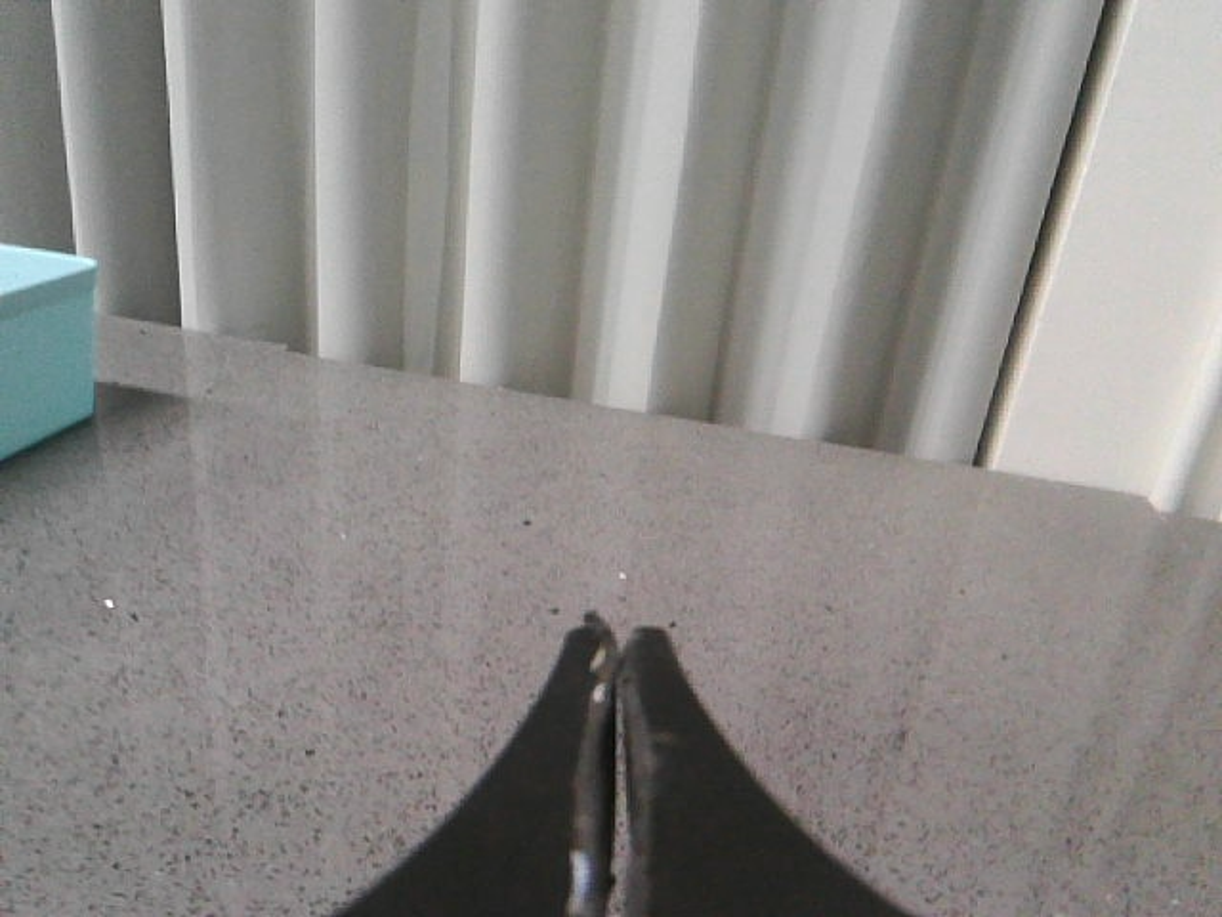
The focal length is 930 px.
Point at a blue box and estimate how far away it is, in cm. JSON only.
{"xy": [44, 285], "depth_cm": 54.2}
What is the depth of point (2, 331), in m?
0.519
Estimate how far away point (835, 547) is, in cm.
56.9
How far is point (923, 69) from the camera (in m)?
0.623
